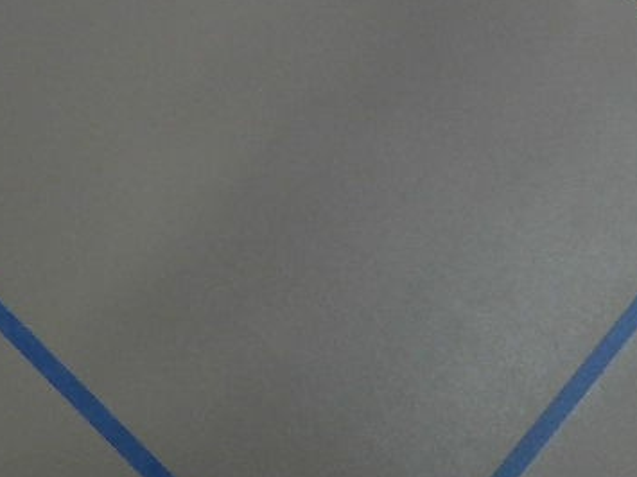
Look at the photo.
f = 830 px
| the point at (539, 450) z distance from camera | 404mm |
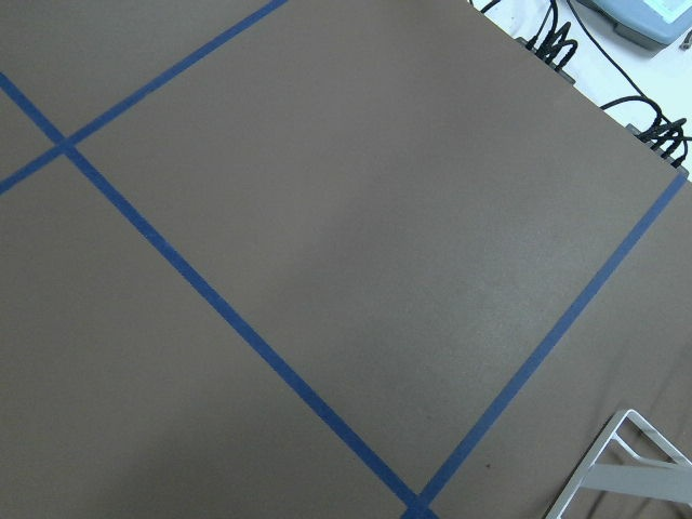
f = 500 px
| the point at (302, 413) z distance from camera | 362mm |
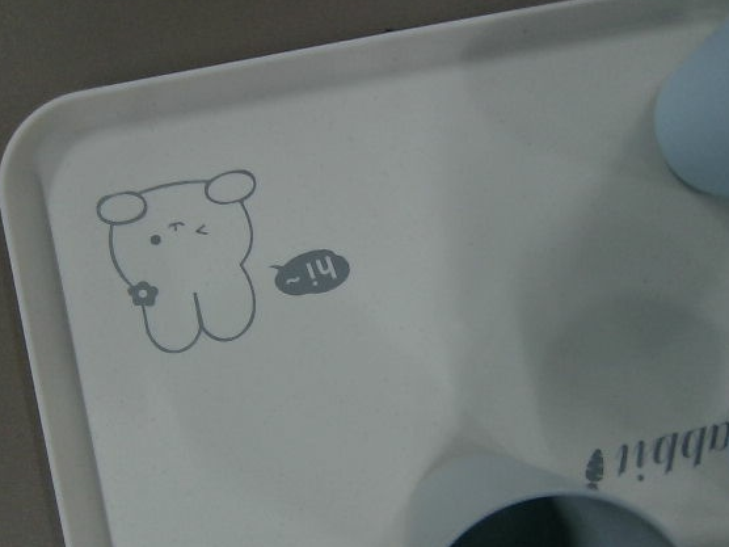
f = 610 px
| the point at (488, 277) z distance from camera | 237mm |
